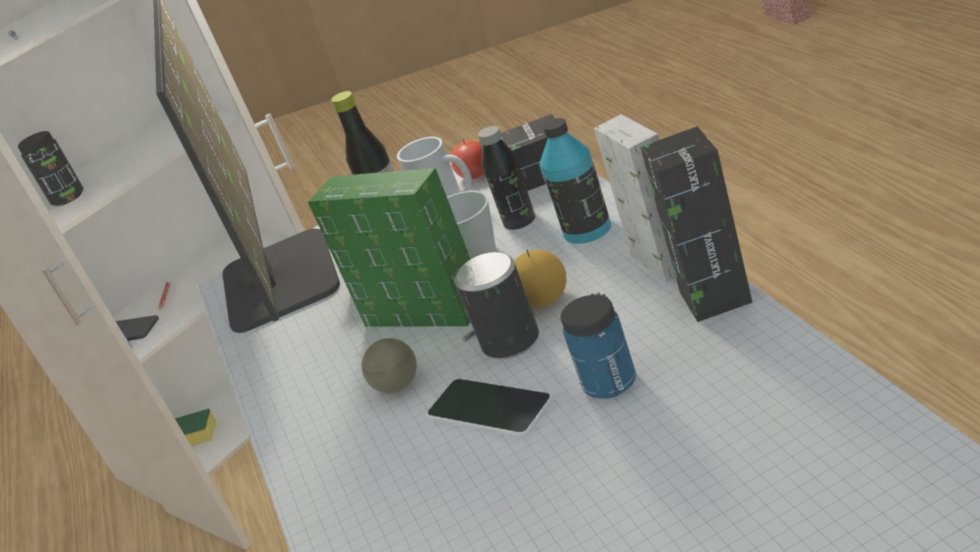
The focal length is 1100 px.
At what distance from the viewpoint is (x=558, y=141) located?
1.421 meters

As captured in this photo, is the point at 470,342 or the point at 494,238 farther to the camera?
the point at 494,238

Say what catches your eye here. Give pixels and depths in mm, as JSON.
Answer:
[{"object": "box", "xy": [395, 246], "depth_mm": 1365}, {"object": "jar", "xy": [598, 347], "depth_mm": 1155}]

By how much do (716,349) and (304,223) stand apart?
7.355ft

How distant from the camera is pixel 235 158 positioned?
174.6 cm

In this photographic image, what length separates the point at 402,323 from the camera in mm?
1447

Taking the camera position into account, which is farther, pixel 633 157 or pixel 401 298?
pixel 401 298

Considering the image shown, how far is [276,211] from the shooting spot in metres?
2.452

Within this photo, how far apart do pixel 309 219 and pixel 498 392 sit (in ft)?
7.038

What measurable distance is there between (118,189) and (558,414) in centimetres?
127.4

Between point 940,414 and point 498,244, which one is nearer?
point 498,244

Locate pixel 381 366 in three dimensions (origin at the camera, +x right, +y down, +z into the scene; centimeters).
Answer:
(-12.7, 10.6, 129.1)

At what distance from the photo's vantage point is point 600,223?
1.473 m

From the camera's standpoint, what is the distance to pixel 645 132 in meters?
1.267

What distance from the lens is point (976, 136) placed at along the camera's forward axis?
255.2 centimetres

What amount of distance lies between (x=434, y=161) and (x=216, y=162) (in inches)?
12.91

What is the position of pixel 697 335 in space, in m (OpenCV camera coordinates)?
(0.234, 0.067, 1.242)

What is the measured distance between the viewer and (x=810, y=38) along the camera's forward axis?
3258 mm
